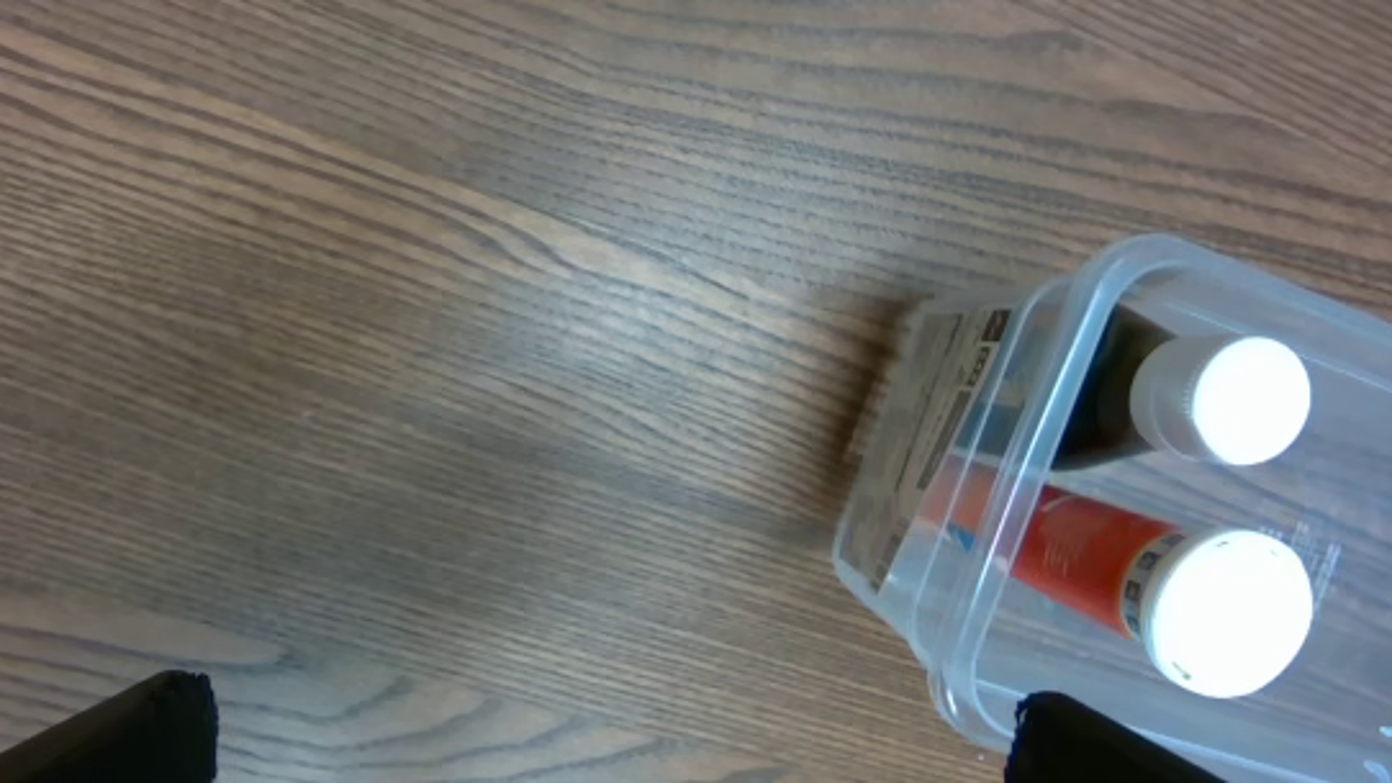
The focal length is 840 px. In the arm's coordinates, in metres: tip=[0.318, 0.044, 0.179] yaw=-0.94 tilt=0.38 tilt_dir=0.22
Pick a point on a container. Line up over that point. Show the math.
Container: at (1316, 743)
Where the gripper would land: (516, 464)
Error right in the picture ≈ 0.332 m
Error up in the picture ≈ -0.121 m
Picture right, in the arm's axes = (cos(yaw), sin(yaw)) = (cos(-0.94), sin(-0.94)) = (0.590, -0.808)
Picture up, in the arm's axes = (-sin(yaw), cos(yaw)) = (0.808, 0.590)
Move = error right * picture right + error up * picture up = 0.332 * (0.590, -0.808) + (-0.121) * (0.808, 0.590) = (0.098, -0.340) m
Target = tip + move = (0.318, 0.044) + (0.098, -0.340) = (0.416, -0.296) m
Distance to move = sqrt(0.098^2 + (-0.340)^2) = 0.354 m
Lined up already (within 0.02 m)? 0.354 >= 0.02, so no
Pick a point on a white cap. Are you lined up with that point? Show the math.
White cap: at (1218, 386)
Where the gripper would land: (516, 464)
Error right in the picture ≈ 0.150 m
Error up in the picture ≈ 0.034 m
Picture right, in the arm's axes = (cos(yaw), sin(yaw)) = (cos(-0.94), sin(-0.94)) = (0.590, -0.808)
Picture up, in the arm's axes = (-sin(yaw), cos(yaw)) = (0.808, 0.590)
Move = error right * picture right + error up * picture up = 0.150 * (0.590, -0.808) + 0.034 * (0.808, 0.590) = (0.116, -0.101) m
Target = tip + move = (0.318, 0.044) + (0.116, -0.101) = (0.434, -0.057) m
Distance to move = sqrt(0.116^2 + (-0.101)^2) = 0.154 m
Lined up (within 0.02 m)? 0.154 >= 0.02, so no
